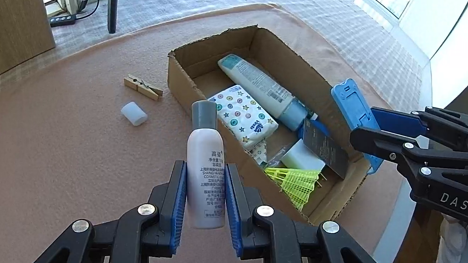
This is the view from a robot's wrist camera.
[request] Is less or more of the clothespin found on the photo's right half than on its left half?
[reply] less
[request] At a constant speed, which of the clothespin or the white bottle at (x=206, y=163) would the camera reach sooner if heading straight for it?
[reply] the white bottle
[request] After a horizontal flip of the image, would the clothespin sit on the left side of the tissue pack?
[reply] no
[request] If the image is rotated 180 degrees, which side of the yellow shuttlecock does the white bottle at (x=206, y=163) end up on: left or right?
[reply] right
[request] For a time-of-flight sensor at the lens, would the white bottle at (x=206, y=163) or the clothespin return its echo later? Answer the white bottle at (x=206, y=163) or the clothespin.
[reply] the clothespin
